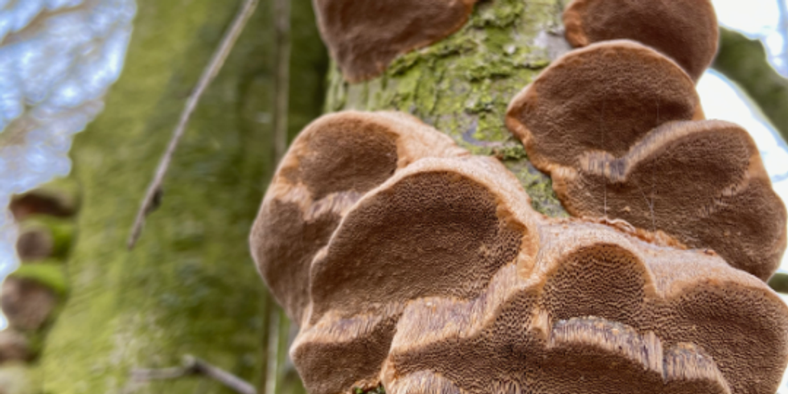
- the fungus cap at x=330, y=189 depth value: 22 cm
